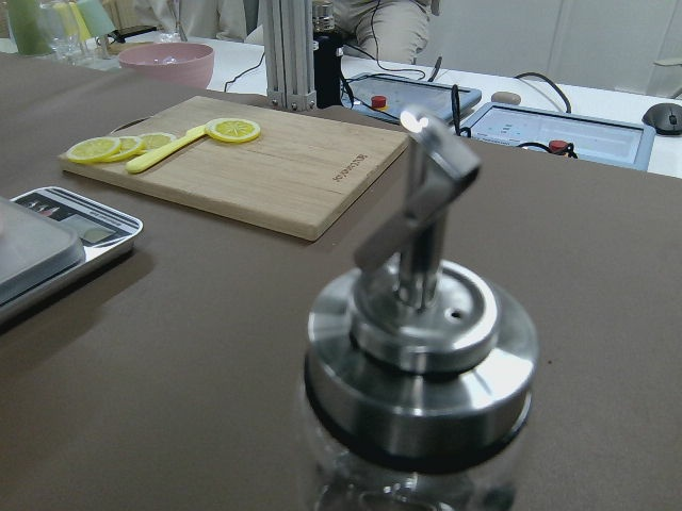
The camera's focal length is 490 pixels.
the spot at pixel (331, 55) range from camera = 77.3cm
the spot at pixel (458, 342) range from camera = 9.7cm
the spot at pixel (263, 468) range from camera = 25.8cm
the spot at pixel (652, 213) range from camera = 47.4cm
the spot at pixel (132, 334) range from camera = 33.9cm
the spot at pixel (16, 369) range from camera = 31.3cm
